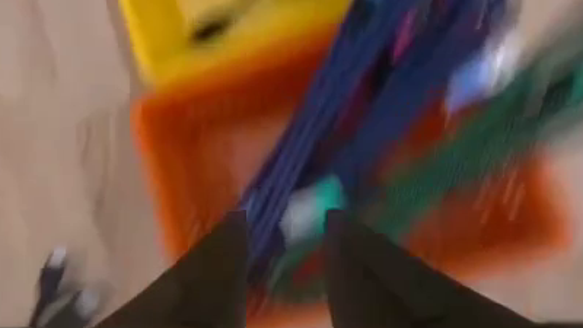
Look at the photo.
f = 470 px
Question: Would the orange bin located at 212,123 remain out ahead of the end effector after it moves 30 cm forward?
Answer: Nope

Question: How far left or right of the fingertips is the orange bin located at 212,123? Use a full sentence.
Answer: The side offset from the fingertips to the orange bin located at 212,123 works out to 0.027 m left.

